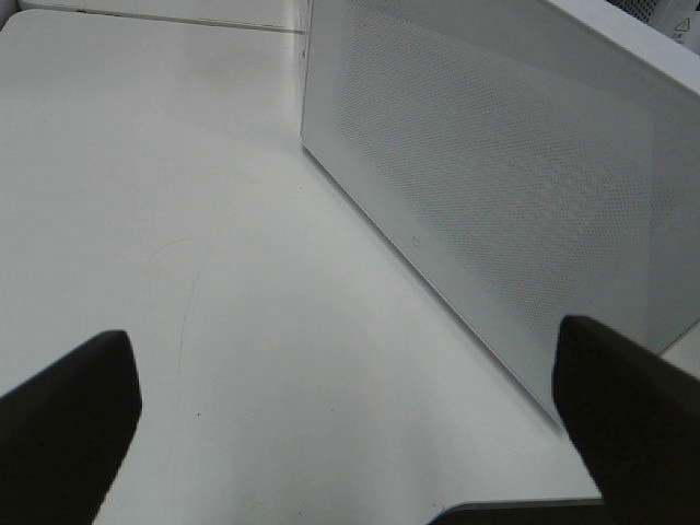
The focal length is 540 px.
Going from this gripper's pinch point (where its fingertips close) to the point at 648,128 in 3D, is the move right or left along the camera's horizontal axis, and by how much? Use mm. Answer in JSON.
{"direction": "right", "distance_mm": 136}

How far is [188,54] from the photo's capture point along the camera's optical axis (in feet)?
2.107

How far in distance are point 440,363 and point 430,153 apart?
0.510 feet

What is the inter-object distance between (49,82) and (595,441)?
0.633 metres

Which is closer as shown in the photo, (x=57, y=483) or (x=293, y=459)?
(x=57, y=483)

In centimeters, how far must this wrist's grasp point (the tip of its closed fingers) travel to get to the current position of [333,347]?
28.8

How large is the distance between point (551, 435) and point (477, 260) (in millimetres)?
131

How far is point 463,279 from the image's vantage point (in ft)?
1.326

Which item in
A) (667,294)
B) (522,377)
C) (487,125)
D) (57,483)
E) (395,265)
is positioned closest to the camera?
(57,483)

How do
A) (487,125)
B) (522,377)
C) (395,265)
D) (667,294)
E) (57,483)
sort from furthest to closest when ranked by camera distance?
(395,265) > (522,377) > (487,125) > (667,294) > (57,483)

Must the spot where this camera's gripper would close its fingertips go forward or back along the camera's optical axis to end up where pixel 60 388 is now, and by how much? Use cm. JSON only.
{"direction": "back", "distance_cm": 2.8}

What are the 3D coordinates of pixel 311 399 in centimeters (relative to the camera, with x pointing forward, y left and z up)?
(37.5, 2.5, -11.2)

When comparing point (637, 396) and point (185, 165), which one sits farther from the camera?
point (185, 165)

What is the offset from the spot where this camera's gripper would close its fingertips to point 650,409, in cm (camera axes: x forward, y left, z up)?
(-3.2, -4.9, 0.4)

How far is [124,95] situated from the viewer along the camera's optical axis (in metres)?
0.579

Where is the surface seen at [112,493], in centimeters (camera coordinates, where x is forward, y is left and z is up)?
(32.3, 14.0, -15.1)

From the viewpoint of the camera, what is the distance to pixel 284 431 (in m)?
0.359

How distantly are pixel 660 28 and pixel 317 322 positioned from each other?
0.384 meters

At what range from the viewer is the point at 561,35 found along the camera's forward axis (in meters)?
0.265

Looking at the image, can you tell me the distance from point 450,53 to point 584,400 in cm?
26.4

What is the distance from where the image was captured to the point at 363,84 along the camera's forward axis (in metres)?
0.416

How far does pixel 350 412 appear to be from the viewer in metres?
0.372

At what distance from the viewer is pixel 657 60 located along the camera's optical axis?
0.238 meters

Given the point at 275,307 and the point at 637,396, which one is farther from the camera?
the point at 275,307

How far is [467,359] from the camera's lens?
16.11 inches

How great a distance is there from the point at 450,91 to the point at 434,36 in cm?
3.4

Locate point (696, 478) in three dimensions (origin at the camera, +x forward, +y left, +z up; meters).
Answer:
(0.078, -0.050, -0.035)
